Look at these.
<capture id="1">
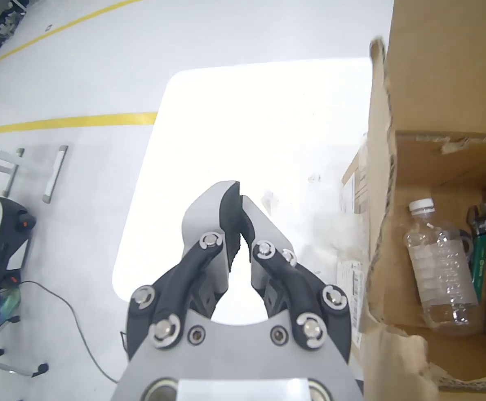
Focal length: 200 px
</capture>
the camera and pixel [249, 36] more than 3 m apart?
No.
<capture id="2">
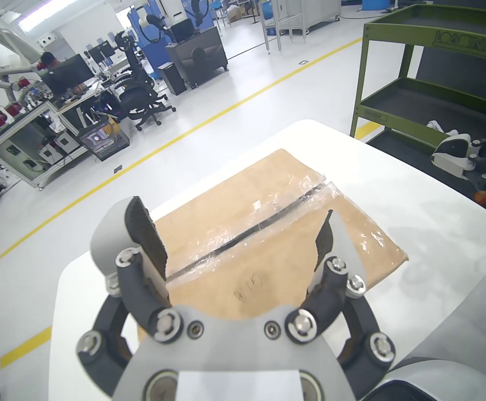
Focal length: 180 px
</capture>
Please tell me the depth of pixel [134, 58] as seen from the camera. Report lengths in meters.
~2.5 m.
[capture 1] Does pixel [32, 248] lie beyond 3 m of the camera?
No.
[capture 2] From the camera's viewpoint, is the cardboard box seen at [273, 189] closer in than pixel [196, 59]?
Yes.
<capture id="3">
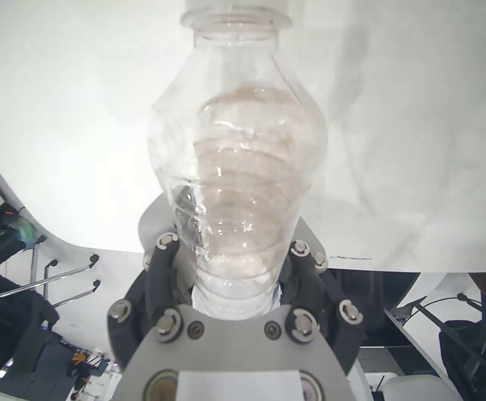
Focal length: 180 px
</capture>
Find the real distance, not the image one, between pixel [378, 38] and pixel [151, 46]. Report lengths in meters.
~0.1 m.
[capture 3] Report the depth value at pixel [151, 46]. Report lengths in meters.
~0.1 m.
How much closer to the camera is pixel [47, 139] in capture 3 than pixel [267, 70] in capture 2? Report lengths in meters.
2.5 m.
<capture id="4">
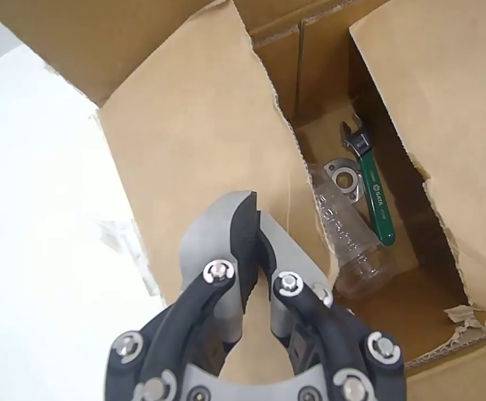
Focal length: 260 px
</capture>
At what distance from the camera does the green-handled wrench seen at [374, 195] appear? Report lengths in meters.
~0.3 m.
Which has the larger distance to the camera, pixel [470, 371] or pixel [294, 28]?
Pixel [294, 28].
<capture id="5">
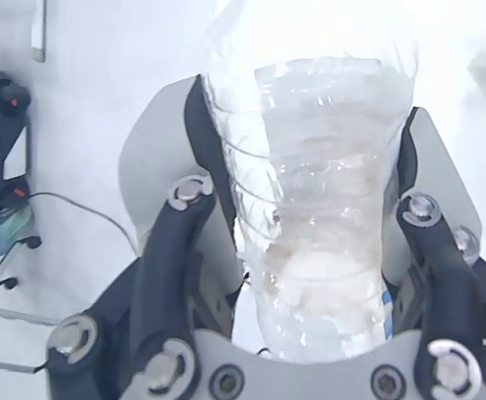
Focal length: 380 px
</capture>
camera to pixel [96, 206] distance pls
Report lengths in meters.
~1.7 m.
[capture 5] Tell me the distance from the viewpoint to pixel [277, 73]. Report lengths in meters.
~0.1 m.
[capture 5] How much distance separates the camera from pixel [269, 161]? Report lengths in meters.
~0.1 m.
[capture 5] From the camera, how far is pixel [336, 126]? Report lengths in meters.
~0.1 m.
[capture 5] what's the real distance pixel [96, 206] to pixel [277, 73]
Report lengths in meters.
~1.7 m.
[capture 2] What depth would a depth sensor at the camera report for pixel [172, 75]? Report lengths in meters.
~3.1 m.
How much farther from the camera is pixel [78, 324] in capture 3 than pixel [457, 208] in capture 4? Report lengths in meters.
2.2 m.
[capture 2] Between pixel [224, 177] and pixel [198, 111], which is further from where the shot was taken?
Pixel [198, 111].
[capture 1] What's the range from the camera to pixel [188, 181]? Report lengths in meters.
~0.4 m.
